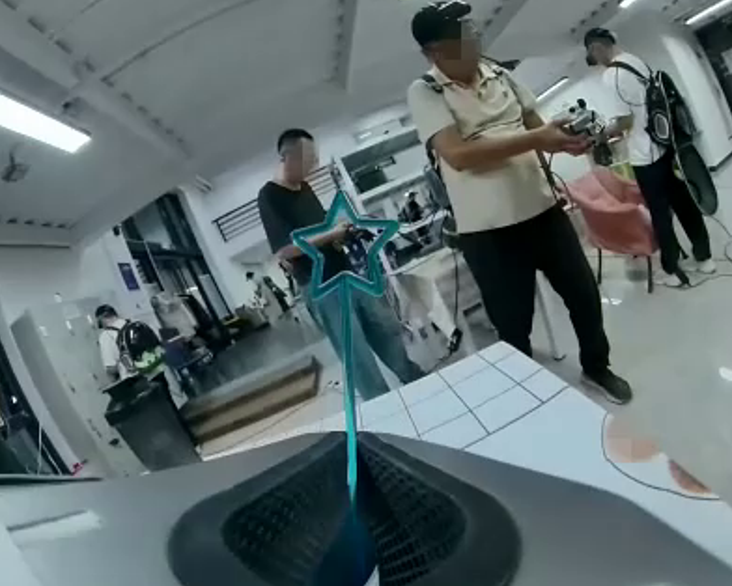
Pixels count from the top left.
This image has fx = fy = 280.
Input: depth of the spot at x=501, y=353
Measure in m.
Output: 0.401 m
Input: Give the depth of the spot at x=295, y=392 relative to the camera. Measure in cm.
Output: 241.9 cm
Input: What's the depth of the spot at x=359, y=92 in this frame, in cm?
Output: 284.8 cm
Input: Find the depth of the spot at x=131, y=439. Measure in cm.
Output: 28.7 cm
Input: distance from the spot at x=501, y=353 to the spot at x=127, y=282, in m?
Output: 4.396 m
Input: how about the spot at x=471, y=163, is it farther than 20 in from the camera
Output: Yep
